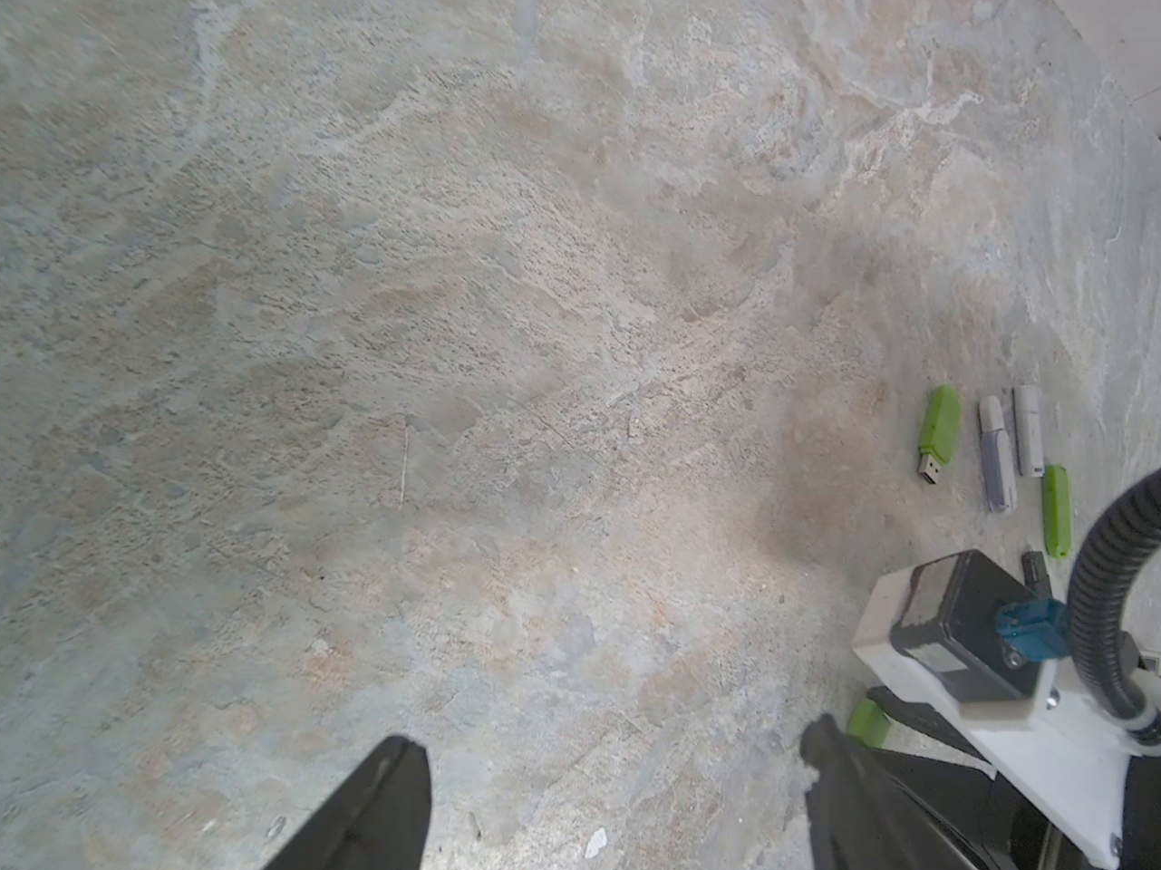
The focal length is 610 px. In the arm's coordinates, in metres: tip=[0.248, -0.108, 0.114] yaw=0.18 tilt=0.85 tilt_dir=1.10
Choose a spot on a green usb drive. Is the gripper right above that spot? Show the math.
Green usb drive: pixel (940, 440)
Spot straight below the gripper: (428, 646)
Gap right in the picture ≈ 0.268 m
Gap up in the picture ≈ 0.073 m
Picture right, in the arm's axes = (cos(yaw), sin(yaw)) = (cos(0.18), sin(0.18)) = (0.984, 0.179)
Picture up, in the arm's axes = (-sin(yaw), cos(yaw)) = (-0.179, 0.984)
Move = gap right × picture right + gap up × picture up = 0.268 × (0.984, 0.179) + 0.073 × (-0.179, 0.984) = (0.251, 0.120) m
Goal = tip + move = (0.248, -0.108) + (0.251, 0.120) = (0.499, 0.012) m
Length of the move = √(0.251² + 0.120²) = 0.278 m
Lined up (within 0.02 m)? 0.278 ≥ 0.02, so no
